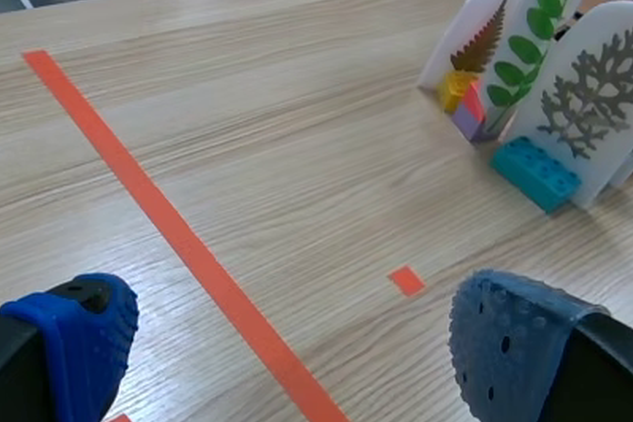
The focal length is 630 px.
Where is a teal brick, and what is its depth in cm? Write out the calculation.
Pixel: (537, 173)
Edges: (500, 146), (570, 200)
Apparent size = √((570 - 500)² + (200 - 146)²) = 88 px
Physical size ≈ 7.1 cm
Depth = focal length × physical size / apparent size = 630 × 7.1 / 88 = 50.8 cm
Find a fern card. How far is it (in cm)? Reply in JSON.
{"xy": [478, 42], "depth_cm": 52.6}
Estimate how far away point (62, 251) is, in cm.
38.6
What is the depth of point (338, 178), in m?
0.480
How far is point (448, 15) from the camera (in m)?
0.693
